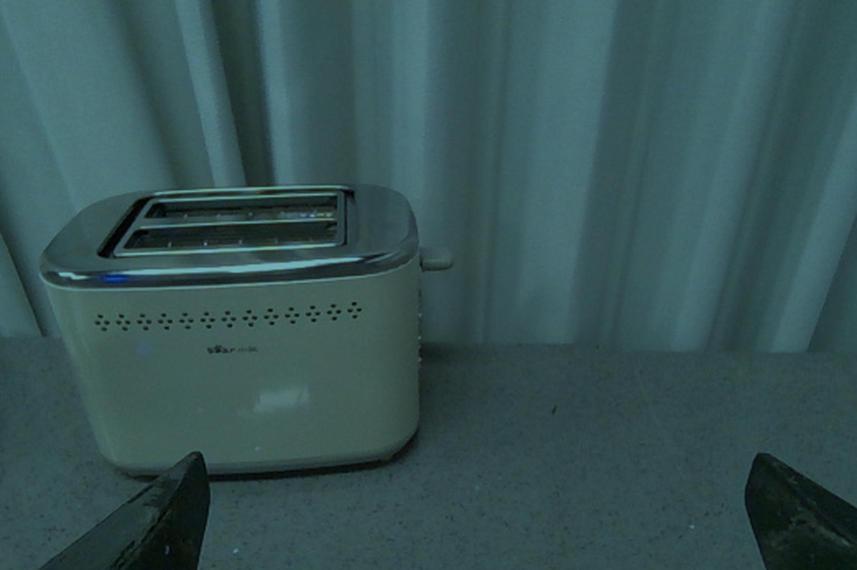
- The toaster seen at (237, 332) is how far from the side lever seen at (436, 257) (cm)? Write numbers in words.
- Seventeen centimetres
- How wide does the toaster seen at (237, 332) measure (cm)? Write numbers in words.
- Twenty-four centimetres
